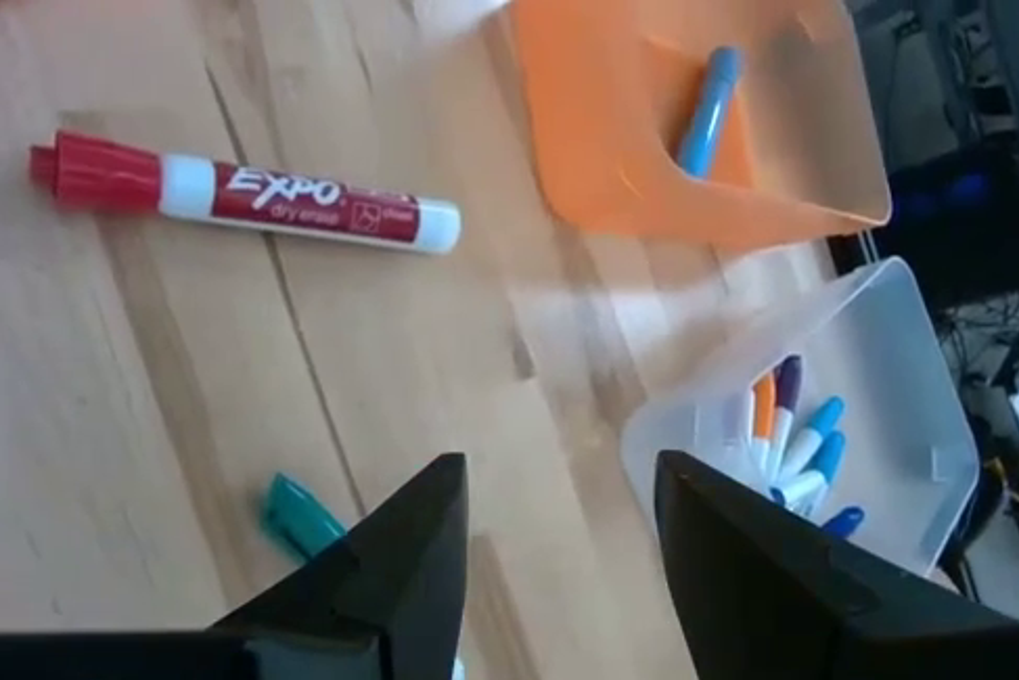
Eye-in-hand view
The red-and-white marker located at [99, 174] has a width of 0.6 in.
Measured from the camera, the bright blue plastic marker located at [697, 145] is 13.1 in away.
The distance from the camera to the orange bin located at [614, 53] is 9.5 in.
